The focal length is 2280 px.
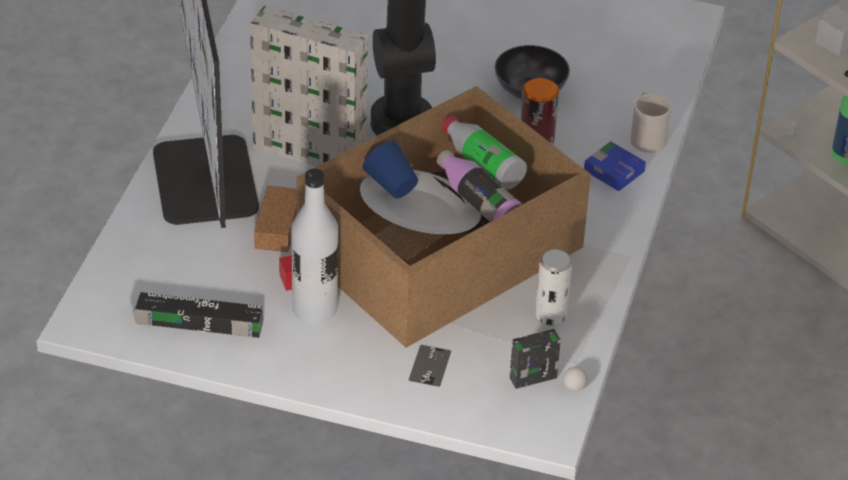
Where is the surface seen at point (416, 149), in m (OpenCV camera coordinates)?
(-0.013, -0.159, 4.007)

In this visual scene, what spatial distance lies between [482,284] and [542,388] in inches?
8.63

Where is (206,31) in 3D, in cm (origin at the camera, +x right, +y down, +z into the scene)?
(-34.6, -33.1, 362.8)

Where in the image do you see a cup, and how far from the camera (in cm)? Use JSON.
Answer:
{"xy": [391, 169], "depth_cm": 386.5}

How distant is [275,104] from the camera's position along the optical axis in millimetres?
4067

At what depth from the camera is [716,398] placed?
465.8 cm

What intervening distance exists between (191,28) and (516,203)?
0.645m

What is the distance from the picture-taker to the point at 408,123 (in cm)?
396.1

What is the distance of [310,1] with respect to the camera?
4488mm

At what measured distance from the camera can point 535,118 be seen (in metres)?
4.126

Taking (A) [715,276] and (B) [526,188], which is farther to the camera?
(A) [715,276]

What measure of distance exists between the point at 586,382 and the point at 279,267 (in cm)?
57.3

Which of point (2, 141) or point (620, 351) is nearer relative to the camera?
point (620, 351)

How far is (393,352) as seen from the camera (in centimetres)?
379.4

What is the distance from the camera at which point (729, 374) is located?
4709 mm

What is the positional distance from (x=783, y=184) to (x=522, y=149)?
1325mm

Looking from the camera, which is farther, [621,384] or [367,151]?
[621,384]

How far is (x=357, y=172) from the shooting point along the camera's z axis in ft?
12.901

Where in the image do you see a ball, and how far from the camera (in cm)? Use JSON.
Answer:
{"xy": [575, 378], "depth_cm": 371.5}
